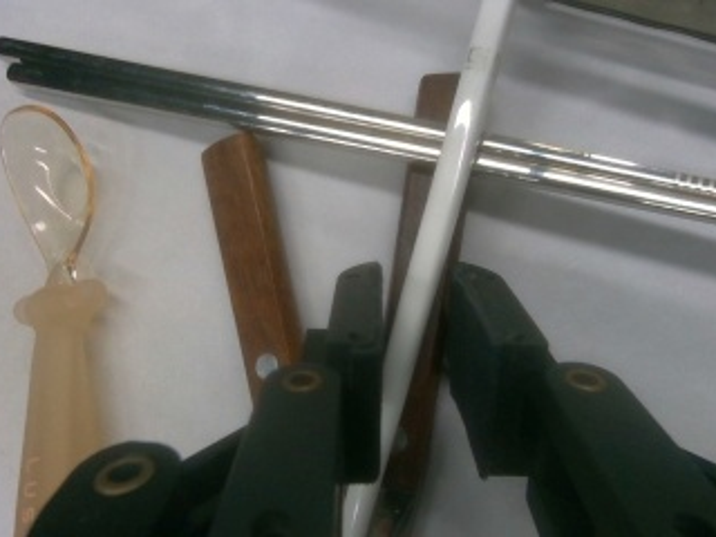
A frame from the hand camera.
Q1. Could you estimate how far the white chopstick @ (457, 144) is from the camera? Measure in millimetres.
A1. It's about 92 mm away.

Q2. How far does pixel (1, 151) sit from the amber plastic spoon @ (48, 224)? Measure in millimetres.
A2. That's roughly 37 mm.

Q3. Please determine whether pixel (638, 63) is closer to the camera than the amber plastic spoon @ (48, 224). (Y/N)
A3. Y

